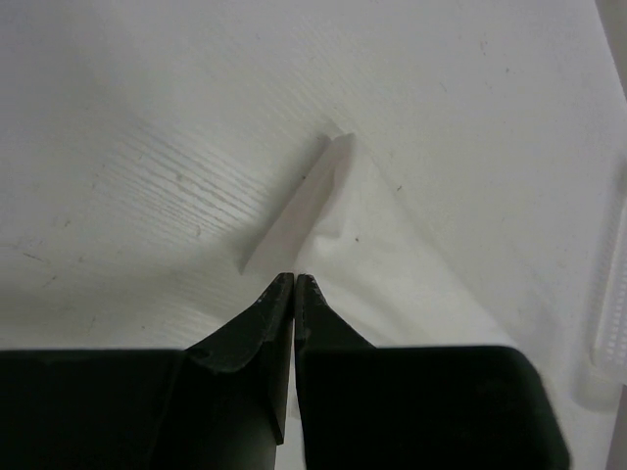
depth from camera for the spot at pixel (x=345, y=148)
Its depth is about 217 millimeters.
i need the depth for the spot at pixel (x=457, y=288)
305 millimeters or so.
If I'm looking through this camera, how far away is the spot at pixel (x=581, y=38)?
Somewhere near 421 millimeters.
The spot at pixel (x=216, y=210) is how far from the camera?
Maybe 178 millimeters.
